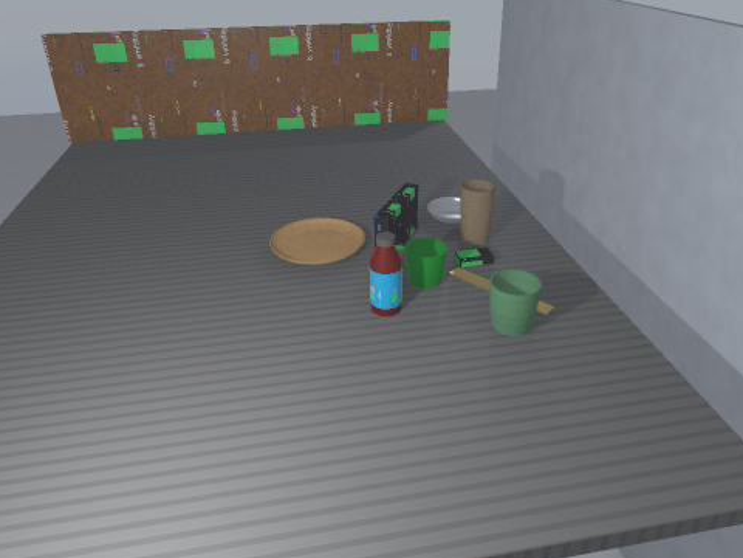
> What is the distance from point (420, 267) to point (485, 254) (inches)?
7 inches
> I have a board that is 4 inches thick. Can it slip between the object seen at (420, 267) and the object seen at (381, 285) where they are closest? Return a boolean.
false
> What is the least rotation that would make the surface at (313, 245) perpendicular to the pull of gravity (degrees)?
0 deg
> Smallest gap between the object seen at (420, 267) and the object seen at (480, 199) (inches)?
5 inches
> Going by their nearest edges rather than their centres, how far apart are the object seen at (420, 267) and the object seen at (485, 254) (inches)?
2 inches
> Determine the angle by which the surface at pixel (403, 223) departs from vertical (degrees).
0 deg
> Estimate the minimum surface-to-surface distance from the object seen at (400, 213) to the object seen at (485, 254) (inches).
4 inches
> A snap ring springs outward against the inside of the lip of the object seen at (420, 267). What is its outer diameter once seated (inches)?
3 inches
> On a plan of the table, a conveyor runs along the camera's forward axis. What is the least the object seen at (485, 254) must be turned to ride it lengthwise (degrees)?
79 deg
